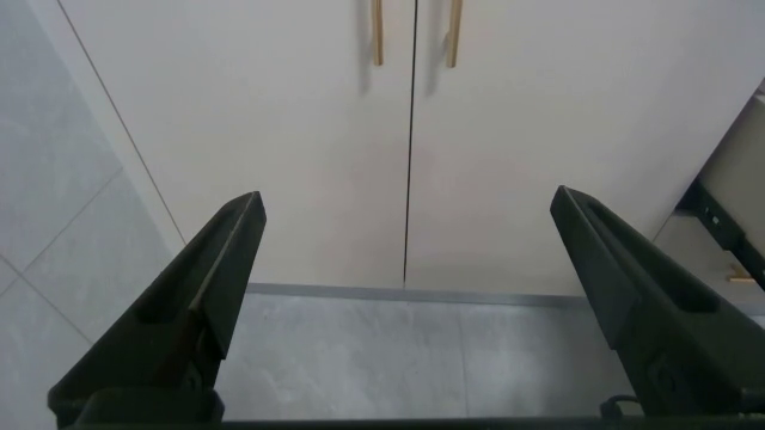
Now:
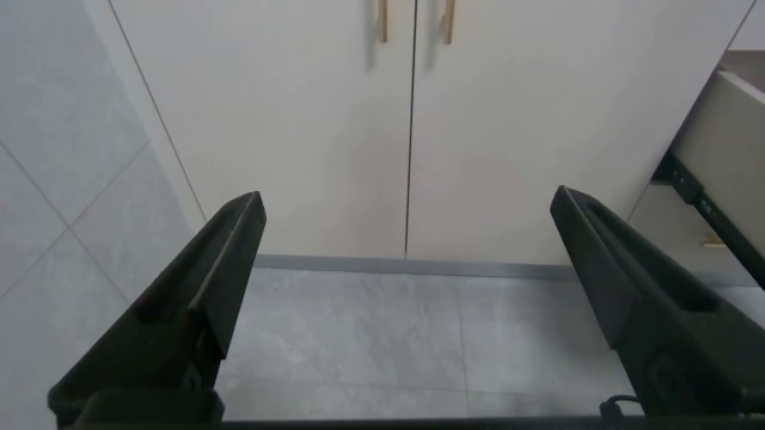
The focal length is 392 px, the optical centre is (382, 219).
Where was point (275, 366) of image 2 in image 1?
[263, 405]
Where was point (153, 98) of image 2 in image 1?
[122, 122]
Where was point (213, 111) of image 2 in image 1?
[189, 136]
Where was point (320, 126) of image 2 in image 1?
[309, 152]
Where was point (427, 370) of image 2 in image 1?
[427, 411]
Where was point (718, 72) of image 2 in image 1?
[757, 96]
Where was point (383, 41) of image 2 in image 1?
[378, 63]
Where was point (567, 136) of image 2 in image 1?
[583, 165]
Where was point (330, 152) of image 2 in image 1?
[320, 179]
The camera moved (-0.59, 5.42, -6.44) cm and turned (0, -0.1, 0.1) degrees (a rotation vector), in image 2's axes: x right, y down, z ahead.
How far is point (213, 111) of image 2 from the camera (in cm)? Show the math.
Same point in image 1: (189, 136)
Lens distortion: small
With the camera's turn undone = (189, 136) rotated by (0, 0.1, -0.1) degrees = (190, 136)
Disparity in y = 136 - 111 = 25 px
Pixels from centre = 136 - 219 = -83 px
Depth = (focal length · move down - pixels from centre · move ahead) / disparity = (392 · 5.42 - (-83) · (-6.44)) / 25 = (2124.64 - 534.52) / 25 = 1590.12 / 25 = 63.6 cm
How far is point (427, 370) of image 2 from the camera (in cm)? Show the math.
Same point in image 1: (427, 411)
Lens distortion: small
With the camera's turn undone = (427, 411) rotated by (0, 0.1, -0.1) degrees = (428, 411)
Disparity in y = 411 - 370 = 41 px
Pixels from centre = 411 - 219 = 192 px
Depth = (focal length · move down - pixels from centre · move ahead) / disparity = (392 · 5.42 - 192 · (-6.44)) / 41 = (2124.64 - (-1236.48)) / 41 = 3361.12 / 41 = 82.0 cm
